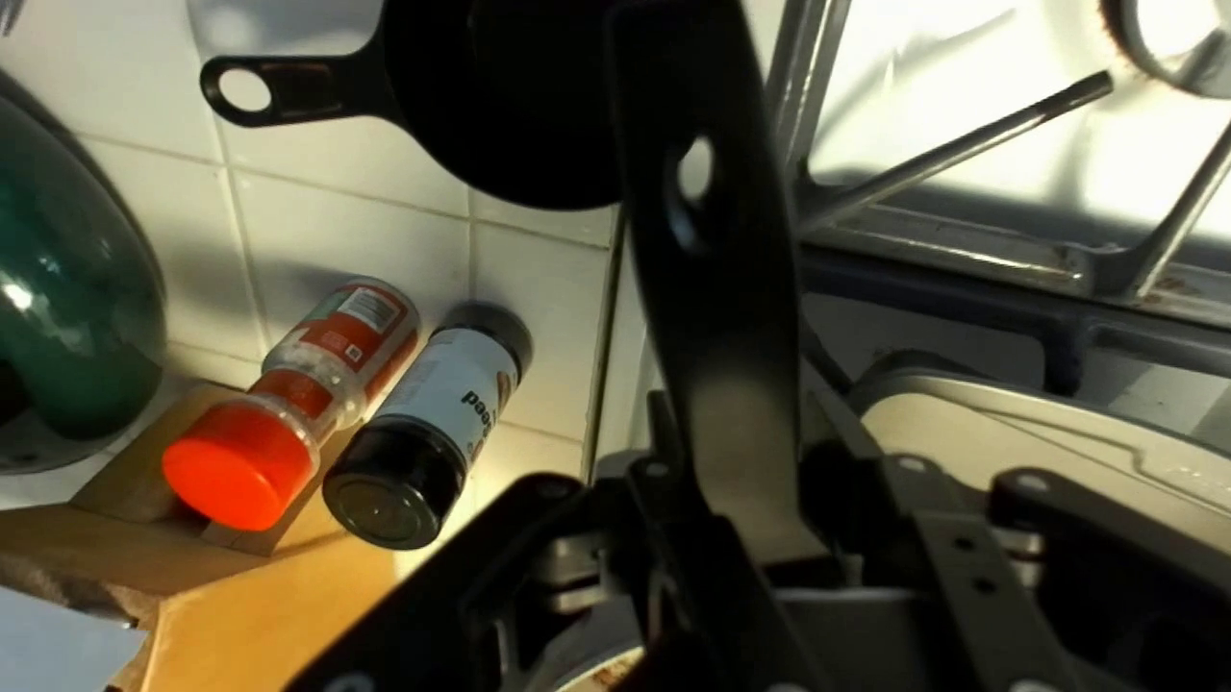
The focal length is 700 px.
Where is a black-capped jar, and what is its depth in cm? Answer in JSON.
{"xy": [433, 423], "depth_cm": 25.9}
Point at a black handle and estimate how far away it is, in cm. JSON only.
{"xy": [710, 287], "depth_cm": 11.6}
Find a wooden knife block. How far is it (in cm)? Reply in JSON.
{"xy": [279, 615], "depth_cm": 33.3}
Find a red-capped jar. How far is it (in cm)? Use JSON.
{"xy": [289, 404], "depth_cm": 26.4}
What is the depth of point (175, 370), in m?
0.392
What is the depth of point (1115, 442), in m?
0.223
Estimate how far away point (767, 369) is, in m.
0.122
